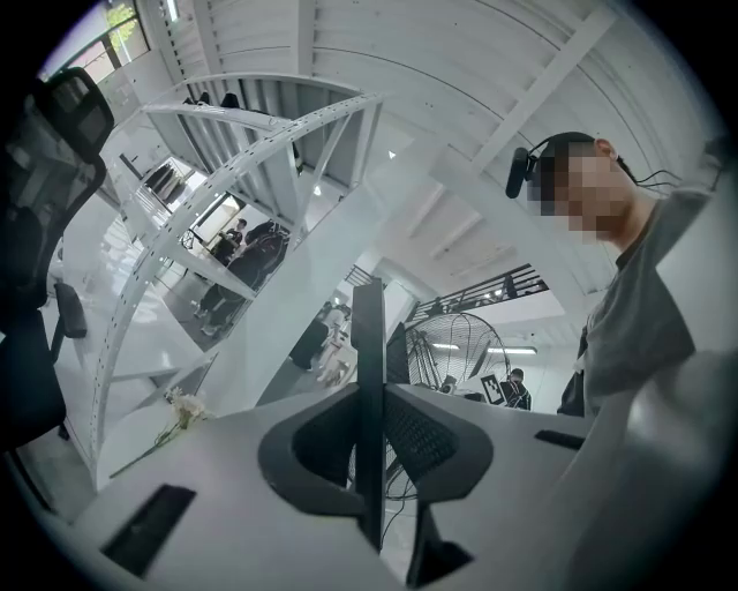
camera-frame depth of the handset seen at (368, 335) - 11.4 cm
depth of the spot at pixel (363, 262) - 568.3 cm
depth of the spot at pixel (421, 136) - 112.9 cm
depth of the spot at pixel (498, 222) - 129.8 cm
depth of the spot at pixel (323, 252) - 76.1 cm
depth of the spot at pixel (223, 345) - 59.1 cm
